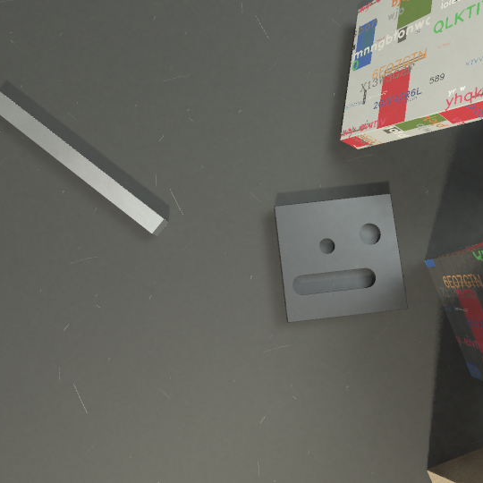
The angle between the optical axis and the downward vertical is 8 degrees.
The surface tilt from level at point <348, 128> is 52 degrees.
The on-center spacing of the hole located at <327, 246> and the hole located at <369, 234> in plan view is 3.1 centimetres.
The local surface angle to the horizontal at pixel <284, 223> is 0 degrees.
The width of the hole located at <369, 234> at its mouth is 1.5 centimetres.
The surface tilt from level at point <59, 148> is 0 degrees.
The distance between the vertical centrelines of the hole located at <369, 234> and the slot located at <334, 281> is 4.1 centimetres.
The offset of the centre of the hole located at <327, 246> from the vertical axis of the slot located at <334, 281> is 2.5 centimetres.
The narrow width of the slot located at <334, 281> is 1.4 centimetres.
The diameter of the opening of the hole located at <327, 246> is 1.1 centimetres.
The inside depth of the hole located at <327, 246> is 0.9 centimetres.
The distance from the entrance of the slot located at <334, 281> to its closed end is 1.0 centimetres.
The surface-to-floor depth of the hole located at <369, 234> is 0.7 centimetres.
